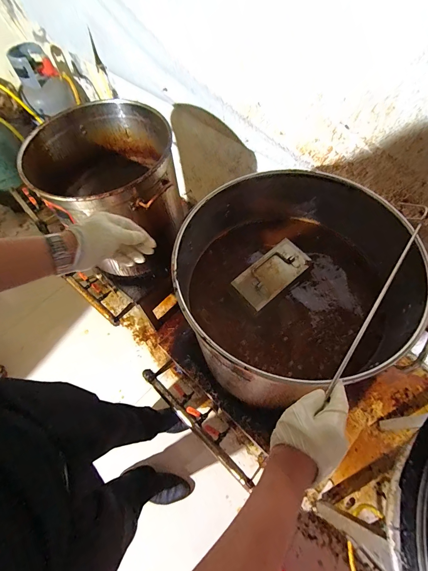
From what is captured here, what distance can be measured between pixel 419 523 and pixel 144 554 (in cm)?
102.2

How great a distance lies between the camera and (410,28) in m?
0.630

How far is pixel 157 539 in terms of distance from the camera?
1.100 meters

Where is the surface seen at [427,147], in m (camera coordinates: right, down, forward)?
(0.554, -0.357, 0.754)

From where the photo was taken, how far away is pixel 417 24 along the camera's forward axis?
0.617 m

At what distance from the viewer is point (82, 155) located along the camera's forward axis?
1.150 metres

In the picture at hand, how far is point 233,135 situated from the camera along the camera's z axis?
1.193 metres

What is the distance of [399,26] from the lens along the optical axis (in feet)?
2.095

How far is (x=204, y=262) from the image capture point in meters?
0.801

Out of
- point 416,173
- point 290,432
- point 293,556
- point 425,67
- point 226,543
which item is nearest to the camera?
point 226,543

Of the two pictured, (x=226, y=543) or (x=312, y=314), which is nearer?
(x=226, y=543)

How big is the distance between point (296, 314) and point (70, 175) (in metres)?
1.047

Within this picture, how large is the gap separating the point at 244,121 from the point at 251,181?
0.451 metres

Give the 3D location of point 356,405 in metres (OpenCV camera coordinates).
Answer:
(0.668, 0.560, 1.360)

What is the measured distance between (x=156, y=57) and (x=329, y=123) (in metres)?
1.122

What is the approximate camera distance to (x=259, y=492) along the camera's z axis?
34.0 centimetres

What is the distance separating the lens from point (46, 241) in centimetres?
41.9

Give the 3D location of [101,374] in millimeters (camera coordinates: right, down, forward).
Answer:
(-567, 448, 1469)

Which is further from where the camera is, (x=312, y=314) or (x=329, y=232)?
(x=329, y=232)

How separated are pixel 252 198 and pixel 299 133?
0.341 metres

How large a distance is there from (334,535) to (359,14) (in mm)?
1648

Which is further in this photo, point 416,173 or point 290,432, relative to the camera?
point 416,173

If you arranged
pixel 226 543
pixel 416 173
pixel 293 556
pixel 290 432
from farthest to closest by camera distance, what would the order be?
pixel 293 556 > pixel 416 173 > pixel 290 432 > pixel 226 543
